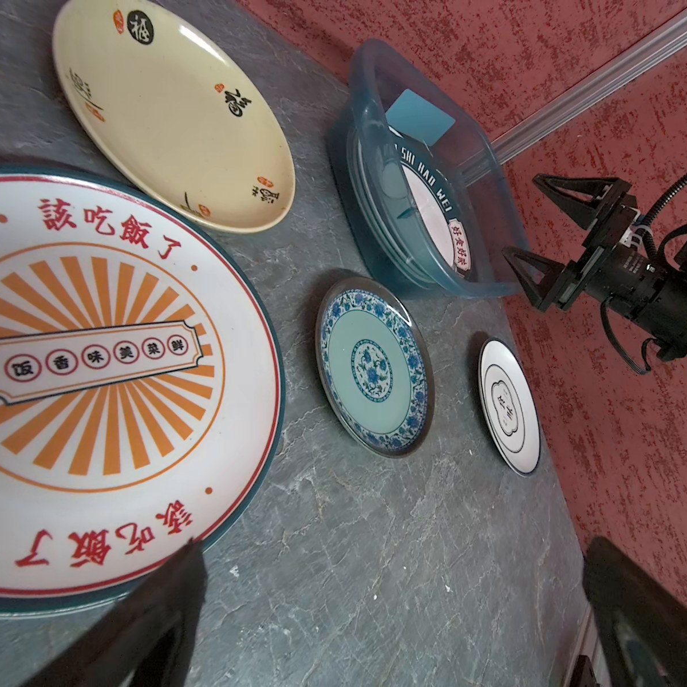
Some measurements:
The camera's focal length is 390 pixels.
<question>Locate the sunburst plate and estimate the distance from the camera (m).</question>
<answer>(77, 368), 0.176 m</answer>
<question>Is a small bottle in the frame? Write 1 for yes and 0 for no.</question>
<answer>0</answer>
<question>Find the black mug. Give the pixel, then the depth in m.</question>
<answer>There isn't a black mug in this view.</answer>
